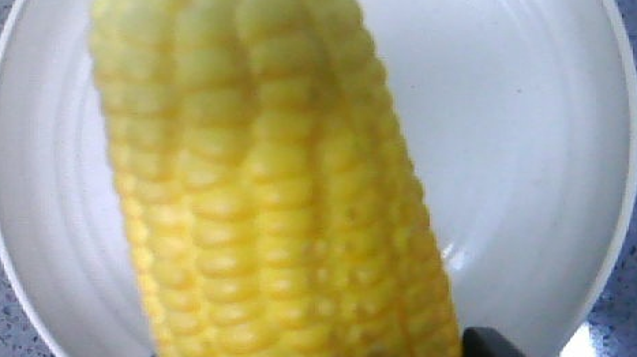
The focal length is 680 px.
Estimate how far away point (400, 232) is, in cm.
9.3
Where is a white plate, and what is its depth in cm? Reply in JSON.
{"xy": [495, 19], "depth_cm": 21.3}
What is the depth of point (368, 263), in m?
0.09
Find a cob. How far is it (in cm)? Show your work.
Pixel: (292, 278)
Edge pixels: (136, 271), (425, 206)
Size in pixels = sqrt((425 - 136)^2 + (271 - 206)^2) = 296 px
True size: about 4.1 cm
Distance = focal length * true size / size in pixels = 680 * 4.1 / 296 = 9.4 cm
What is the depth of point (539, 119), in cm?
20.9
